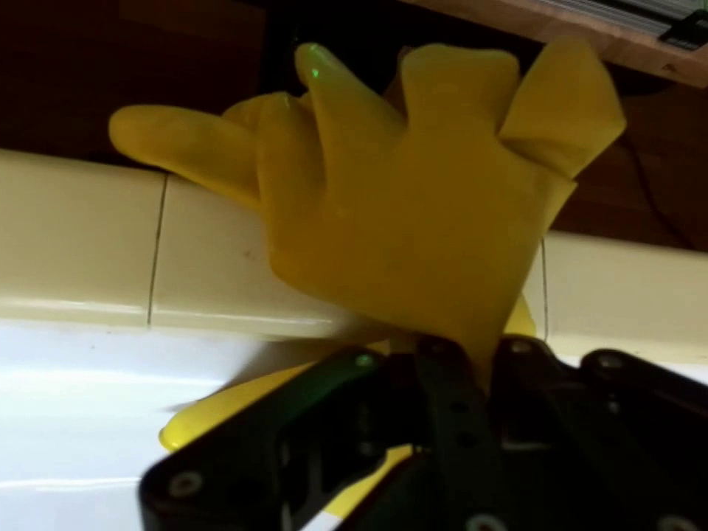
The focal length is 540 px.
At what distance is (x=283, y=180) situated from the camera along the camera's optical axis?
0.159 meters

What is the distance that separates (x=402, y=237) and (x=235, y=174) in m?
0.057

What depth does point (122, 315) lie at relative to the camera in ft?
0.584

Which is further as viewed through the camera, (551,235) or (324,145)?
(551,235)

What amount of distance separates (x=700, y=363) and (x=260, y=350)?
197 millimetres

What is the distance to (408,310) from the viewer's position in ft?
0.473

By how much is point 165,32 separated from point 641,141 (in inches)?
50.63

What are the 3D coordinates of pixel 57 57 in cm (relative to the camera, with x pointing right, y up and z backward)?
(-58.4, 41.0, -105.9)

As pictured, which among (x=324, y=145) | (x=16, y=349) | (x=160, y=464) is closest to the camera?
(x=160, y=464)

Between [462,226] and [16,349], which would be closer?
[462,226]

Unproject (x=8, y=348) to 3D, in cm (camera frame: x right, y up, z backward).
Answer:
(-11.7, -2.8, -18.2)

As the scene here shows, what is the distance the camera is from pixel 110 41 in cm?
109.5

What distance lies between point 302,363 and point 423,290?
0.078 m

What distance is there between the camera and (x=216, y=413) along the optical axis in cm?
17.5

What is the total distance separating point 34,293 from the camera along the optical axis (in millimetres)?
169

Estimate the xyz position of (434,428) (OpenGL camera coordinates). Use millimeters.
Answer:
(14, -28, -92)

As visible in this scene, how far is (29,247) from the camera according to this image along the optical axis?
0.170 meters

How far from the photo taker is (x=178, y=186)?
0.188m

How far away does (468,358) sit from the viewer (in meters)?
0.135

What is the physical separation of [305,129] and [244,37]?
1.130 meters

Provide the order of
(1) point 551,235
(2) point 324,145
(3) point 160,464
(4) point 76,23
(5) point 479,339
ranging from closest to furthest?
1. (3) point 160,464
2. (5) point 479,339
3. (2) point 324,145
4. (1) point 551,235
5. (4) point 76,23

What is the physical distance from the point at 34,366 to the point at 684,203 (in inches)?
68.73

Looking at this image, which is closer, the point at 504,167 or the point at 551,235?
the point at 504,167
